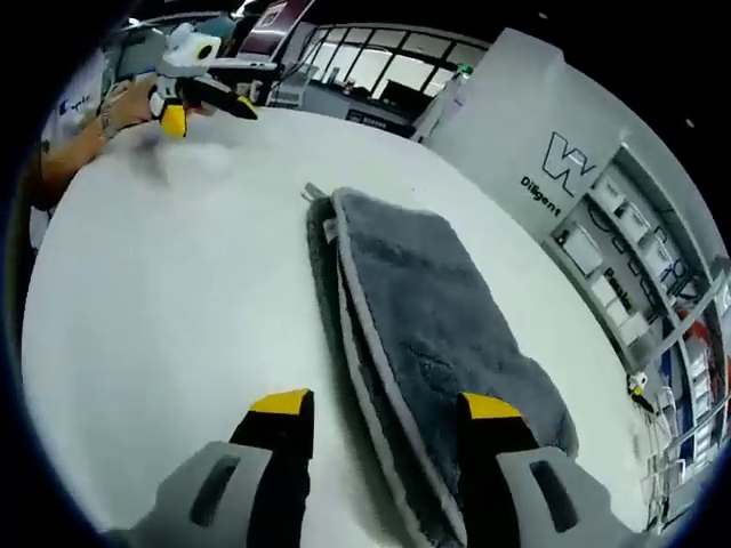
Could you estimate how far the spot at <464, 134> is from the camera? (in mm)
2167 mm
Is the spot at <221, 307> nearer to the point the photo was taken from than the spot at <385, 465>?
No
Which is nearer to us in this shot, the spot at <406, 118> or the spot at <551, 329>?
The spot at <551, 329>
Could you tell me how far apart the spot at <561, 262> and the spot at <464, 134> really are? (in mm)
1698 mm
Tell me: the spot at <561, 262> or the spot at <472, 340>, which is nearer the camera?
The spot at <472, 340>
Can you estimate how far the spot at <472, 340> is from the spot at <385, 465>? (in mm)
114 mm
